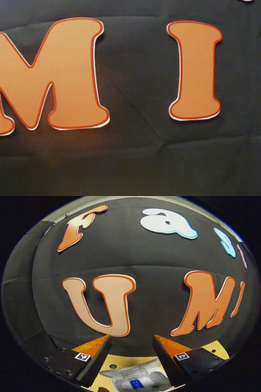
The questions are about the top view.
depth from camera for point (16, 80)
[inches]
17.1 inches

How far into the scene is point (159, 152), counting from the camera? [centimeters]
51.1 centimeters

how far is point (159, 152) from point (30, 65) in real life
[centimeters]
39.9 centimeters

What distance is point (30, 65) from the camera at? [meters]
0.436 meters

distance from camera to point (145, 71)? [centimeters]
48.3 centimeters

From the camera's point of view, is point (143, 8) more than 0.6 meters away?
no

